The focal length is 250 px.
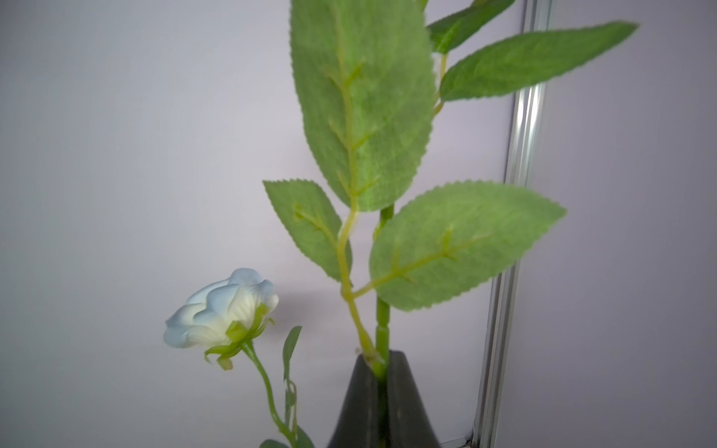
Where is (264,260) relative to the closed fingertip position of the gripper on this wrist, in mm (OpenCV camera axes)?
(-148, -1, 273)

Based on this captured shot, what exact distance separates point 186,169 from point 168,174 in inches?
0.84

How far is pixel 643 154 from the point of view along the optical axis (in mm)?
313

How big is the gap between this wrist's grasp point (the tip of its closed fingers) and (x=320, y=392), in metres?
0.395

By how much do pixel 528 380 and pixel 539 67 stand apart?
536 millimetres

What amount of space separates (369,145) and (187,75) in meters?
0.361

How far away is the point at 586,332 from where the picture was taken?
0.360m

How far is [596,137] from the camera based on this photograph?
1.188 ft

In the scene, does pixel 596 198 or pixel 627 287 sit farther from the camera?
pixel 596 198

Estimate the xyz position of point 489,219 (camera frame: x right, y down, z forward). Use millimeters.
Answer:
(33, -1, 66)

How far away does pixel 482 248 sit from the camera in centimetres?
6.7

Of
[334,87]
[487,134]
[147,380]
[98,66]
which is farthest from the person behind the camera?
[487,134]

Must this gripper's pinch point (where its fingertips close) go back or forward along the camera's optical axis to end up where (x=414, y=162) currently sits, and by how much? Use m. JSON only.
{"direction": "back", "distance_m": 0.026}

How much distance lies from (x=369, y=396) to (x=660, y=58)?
0.478 meters

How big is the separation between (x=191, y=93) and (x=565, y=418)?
681mm

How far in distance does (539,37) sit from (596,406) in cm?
47.6

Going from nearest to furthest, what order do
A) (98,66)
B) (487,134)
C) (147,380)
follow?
(98,66) < (147,380) < (487,134)

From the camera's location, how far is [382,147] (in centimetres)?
6.8

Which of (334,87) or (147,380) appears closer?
(334,87)

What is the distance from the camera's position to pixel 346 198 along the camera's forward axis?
0.077 metres

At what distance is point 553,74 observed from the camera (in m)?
0.069

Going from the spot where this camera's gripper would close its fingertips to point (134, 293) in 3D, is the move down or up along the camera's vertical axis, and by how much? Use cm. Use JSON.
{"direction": "down", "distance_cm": 3.4}

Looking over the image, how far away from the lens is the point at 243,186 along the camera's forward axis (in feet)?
1.138

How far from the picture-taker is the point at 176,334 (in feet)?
0.588

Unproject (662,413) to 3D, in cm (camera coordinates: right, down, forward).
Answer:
(33.5, 20.0, 28.2)

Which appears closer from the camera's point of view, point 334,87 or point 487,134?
point 334,87

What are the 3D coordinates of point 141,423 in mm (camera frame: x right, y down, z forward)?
(-317, 262, 354)
